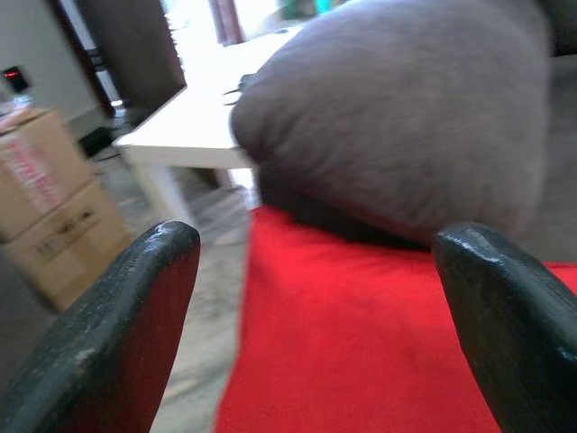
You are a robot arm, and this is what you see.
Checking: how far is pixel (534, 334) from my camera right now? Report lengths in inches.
~2.4 in
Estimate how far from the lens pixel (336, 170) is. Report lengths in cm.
~28.7 cm
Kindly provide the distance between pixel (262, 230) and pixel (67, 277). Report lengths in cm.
~71.0 cm
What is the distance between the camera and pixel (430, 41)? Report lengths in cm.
~33.4 cm
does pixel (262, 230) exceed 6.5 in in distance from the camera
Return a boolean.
true
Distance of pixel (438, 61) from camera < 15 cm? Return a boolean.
false
